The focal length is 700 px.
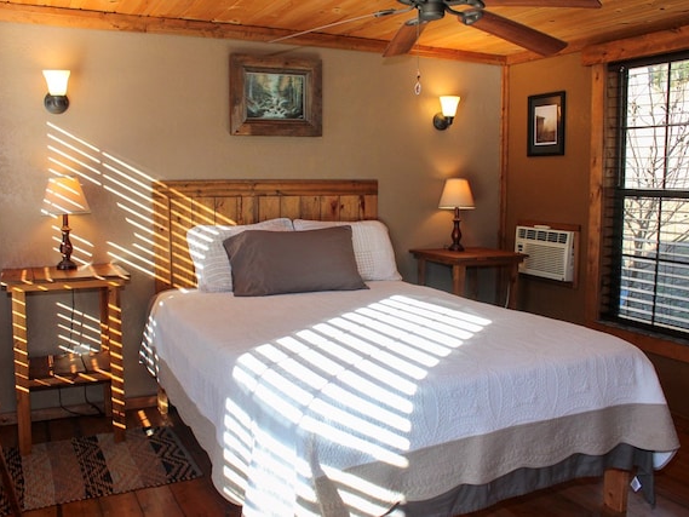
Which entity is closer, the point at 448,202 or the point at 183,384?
the point at 183,384

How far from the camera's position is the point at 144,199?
398cm

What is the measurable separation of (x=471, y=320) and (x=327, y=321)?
63 cm

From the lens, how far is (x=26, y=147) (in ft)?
12.1

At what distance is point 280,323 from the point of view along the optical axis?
9.95 ft

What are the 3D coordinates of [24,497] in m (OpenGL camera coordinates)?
(-1.33, -0.99, -2.91)

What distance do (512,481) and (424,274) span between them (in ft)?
7.98

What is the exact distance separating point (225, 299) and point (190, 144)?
1.04 metres

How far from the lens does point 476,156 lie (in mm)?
5020

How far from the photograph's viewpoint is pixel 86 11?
3730mm

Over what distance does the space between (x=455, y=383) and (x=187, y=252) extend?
2.26 meters

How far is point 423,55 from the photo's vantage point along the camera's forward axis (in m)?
4.71

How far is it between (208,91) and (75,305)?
144 cm

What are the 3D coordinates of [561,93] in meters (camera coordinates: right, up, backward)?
(1.42, 1.08, -4.58)

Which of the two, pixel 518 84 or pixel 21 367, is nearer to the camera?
pixel 21 367

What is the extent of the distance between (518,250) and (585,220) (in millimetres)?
600

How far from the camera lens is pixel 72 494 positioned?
294 centimetres

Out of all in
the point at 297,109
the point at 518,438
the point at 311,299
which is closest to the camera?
the point at 518,438

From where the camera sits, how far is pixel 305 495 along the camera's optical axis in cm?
199

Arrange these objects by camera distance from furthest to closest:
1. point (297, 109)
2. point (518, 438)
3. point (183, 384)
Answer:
point (297, 109) > point (183, 384) > point (518, 438)

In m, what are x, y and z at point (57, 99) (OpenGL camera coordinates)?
(-1.51, 0.83, -3.67)

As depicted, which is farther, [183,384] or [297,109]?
[297,109]

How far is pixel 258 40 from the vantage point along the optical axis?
4.17m
